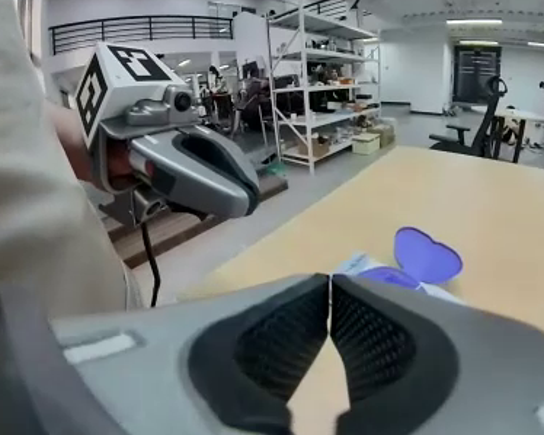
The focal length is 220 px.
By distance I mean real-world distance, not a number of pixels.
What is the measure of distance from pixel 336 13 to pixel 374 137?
19.100 feet

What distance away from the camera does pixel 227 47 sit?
7.138m

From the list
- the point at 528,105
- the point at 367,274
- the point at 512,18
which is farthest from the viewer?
the point at 528,105

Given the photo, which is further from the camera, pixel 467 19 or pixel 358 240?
pixel 467 19

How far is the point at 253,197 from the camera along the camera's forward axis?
0.563ft

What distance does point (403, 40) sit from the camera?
4.229m

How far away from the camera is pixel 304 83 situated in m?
2.117

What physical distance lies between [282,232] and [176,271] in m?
1.430

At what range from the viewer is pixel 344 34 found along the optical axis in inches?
99.17

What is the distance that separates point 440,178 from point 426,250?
43.4 cm

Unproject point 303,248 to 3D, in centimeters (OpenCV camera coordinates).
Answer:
(6.2, 6.3, 45.1)

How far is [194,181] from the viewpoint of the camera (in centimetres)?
16.0

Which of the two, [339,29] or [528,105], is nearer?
[339,29]

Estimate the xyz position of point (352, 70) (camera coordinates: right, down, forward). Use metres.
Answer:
(1.433, -2.762, 3.330)

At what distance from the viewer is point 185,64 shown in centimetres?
706.8

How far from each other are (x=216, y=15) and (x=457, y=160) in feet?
32.502

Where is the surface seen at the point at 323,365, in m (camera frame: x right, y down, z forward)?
(0.054, 0.189, 0.257)

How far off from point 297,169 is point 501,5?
5636 mm

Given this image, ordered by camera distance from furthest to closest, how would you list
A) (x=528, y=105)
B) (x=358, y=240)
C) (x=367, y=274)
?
(x=528, y=105) > (x=358, y=240) > (x=367, y=274)

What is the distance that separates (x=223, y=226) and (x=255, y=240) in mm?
395

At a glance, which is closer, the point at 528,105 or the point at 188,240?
the point at 188,240

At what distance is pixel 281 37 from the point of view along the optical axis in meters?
5.614

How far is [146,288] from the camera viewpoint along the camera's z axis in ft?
5.071
